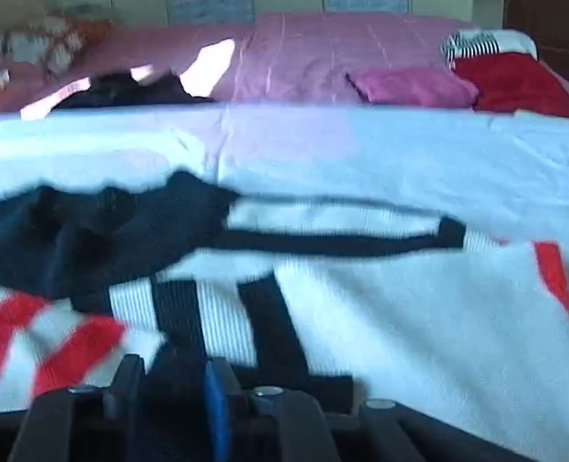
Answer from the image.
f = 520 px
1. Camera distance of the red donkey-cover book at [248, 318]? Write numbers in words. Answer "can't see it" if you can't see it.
can't see it
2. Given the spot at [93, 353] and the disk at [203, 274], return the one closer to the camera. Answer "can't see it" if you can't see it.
can't see it
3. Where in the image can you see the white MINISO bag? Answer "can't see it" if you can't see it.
can't see it
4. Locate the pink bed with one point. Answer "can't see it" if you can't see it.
[331, 53]
